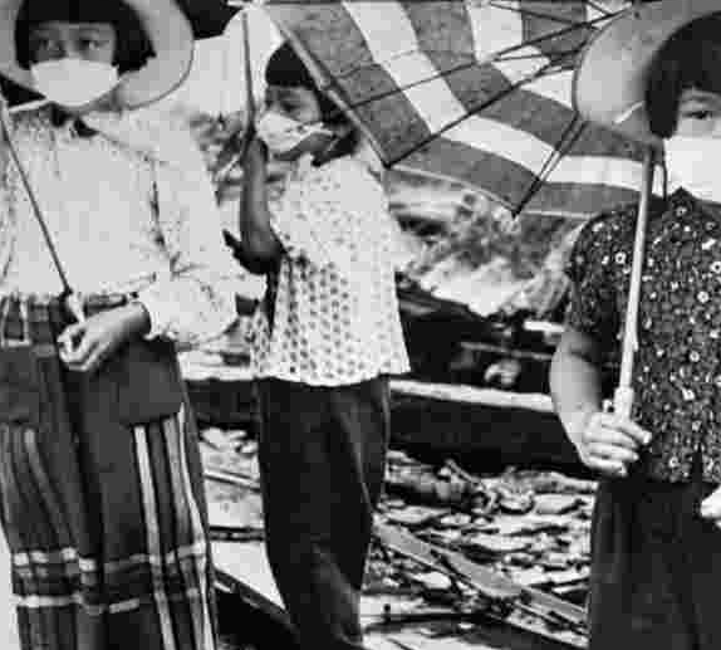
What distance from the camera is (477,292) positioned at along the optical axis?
337cm

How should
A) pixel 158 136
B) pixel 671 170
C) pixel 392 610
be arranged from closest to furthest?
pixel 671 170 < pixel 158 136 < pixel 392 610

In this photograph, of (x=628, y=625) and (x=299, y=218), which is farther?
(x=299, y=218)

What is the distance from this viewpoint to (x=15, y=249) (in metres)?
3.35

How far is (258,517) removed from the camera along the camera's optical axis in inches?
171

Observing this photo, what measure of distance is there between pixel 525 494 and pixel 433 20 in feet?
5.53

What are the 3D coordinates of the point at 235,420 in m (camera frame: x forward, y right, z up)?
(3.88, -0.31, -0.24)

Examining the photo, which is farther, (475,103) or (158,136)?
(158,136)

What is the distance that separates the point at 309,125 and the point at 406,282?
42cm

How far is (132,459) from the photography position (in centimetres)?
340

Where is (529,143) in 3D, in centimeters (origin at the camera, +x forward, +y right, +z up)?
(272, 30, 32)

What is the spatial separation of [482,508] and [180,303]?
1.09 meters

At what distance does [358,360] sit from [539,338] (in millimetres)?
449

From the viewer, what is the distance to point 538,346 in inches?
131

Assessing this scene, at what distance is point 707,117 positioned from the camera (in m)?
2.40

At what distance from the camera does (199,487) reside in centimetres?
349

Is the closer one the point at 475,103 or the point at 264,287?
the point at 475,103

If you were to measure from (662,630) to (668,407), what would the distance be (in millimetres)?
373

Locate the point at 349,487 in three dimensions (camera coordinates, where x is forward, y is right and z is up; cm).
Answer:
(366, -3, -39)

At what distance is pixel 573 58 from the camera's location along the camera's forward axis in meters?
2.59

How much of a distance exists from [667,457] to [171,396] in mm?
1336

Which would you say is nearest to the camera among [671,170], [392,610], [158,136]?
[671,170]

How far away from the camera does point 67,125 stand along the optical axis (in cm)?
330
